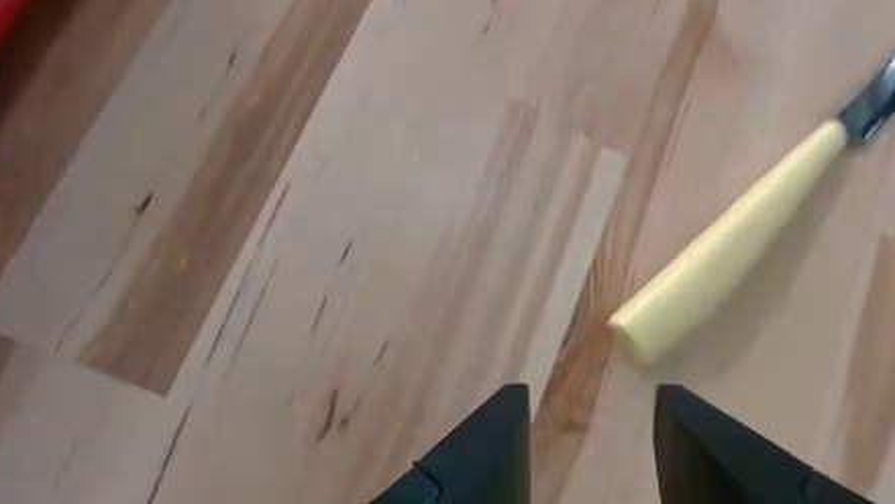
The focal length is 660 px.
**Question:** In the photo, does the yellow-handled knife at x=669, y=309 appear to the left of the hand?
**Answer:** no

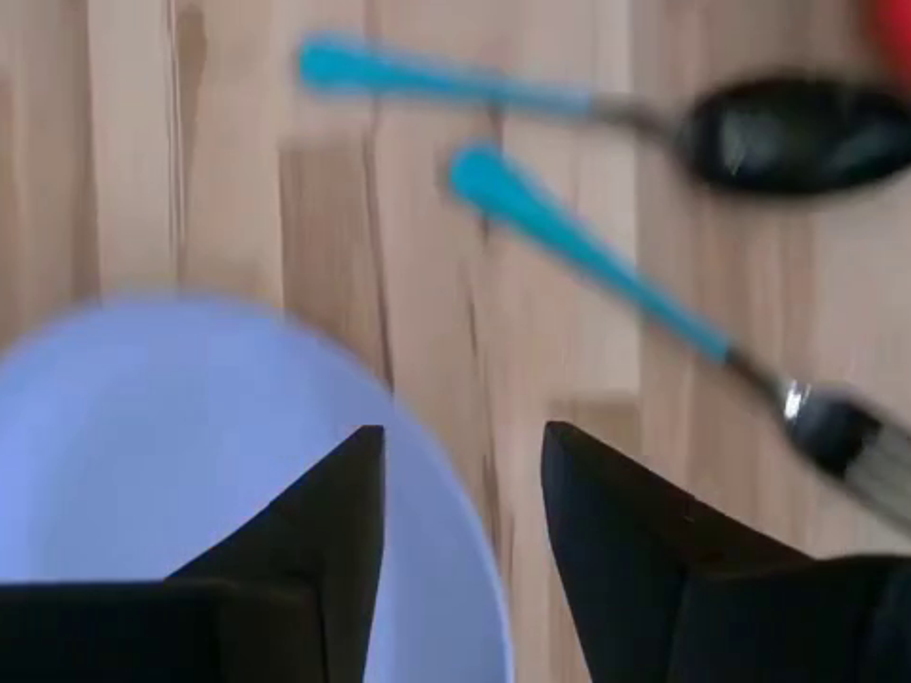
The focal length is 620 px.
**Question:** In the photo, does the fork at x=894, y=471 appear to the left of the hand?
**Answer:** no

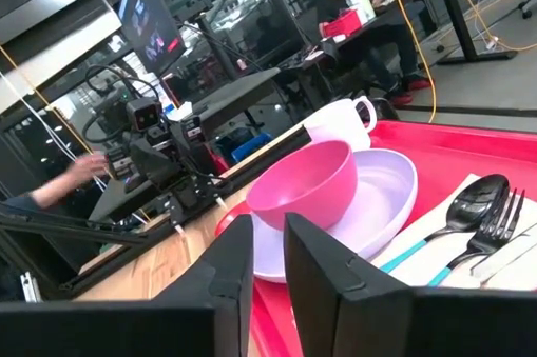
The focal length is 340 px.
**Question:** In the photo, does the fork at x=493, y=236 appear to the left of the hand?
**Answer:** no

